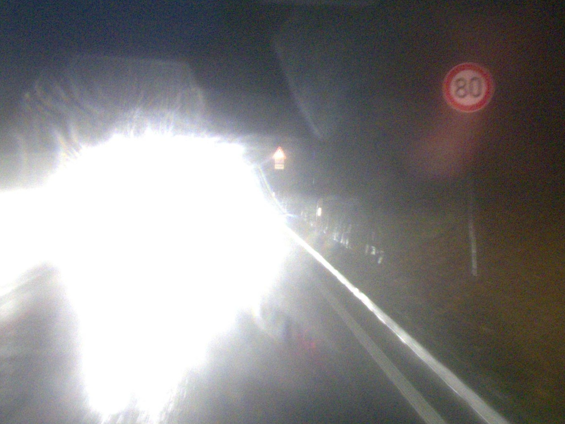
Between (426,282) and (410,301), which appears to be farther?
(426,282)

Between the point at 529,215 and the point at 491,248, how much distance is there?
1044 mm

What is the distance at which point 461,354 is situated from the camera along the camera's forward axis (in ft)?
38.4

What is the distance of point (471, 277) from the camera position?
686 inches

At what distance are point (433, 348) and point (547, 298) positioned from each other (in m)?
2.32

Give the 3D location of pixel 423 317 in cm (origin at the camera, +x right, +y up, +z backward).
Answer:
(144, -107, -1460)

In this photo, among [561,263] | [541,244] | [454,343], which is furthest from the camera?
[541,244]

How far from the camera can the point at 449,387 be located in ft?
34.6

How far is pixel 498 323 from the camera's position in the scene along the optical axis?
13.6 meters

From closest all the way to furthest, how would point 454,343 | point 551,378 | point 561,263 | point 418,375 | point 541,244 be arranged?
point 551,378 → point 418,375 → point 454,343 → point 561,263 → point 541,244

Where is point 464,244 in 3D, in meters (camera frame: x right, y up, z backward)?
(2.62, -0.46, -20.57)

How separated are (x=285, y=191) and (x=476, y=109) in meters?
54.4

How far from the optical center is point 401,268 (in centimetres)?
2067

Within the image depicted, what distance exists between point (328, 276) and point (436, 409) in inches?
473

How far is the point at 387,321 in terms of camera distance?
14.7 metres

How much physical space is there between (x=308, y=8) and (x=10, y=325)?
34617 mm

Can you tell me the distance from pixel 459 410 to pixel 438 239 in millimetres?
12236

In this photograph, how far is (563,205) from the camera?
19236 mm

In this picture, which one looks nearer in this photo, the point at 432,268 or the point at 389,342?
the point at 389,342

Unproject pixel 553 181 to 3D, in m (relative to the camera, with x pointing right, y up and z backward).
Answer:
(4.00, 0.44, -21.03)

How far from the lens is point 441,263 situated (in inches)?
786

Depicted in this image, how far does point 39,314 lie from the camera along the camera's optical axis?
50.4 feet

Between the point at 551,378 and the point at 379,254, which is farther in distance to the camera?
the point at 379,254
